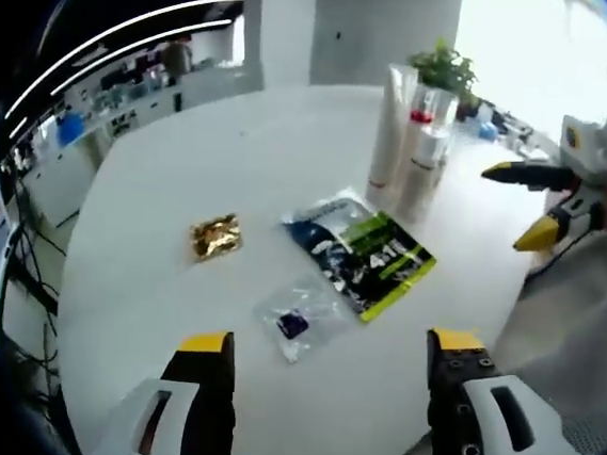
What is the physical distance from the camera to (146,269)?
223 mm

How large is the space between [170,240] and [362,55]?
3.079m

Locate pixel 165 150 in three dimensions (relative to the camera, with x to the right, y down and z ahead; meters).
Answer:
(-0.349, -0.194, 0.470)

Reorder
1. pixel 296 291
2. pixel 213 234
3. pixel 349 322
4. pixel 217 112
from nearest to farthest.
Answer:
pixel 349 322, pixel 296 291, pixel 213 234, pixel 217 112

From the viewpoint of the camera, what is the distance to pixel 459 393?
45 mm

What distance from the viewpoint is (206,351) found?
0.085 metres

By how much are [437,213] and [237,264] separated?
0.916 feet

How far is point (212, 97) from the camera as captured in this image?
997 millimetres

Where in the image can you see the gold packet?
(216, 237)

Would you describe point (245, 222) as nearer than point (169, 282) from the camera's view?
No

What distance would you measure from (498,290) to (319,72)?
3.411 metres

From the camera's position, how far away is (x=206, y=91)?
3.164ft

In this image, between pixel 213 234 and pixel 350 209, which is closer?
pixel 213 234

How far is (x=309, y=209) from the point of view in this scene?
0.952 feet

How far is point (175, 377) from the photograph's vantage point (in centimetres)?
6.3

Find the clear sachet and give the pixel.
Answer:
(300, 319)

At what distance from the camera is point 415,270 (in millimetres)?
219

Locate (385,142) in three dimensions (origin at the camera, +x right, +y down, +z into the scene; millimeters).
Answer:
(92, -99, 234)

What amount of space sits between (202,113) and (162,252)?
676 millimetres
